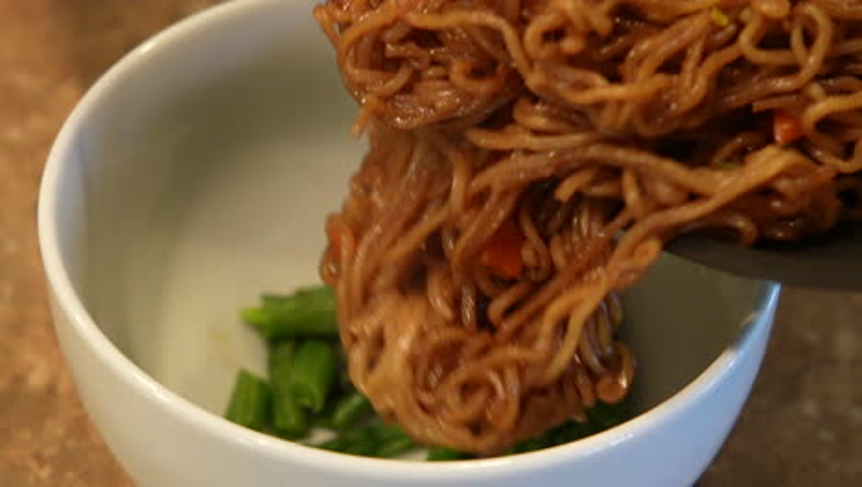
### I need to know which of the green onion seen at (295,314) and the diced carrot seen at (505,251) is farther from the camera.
the green onion

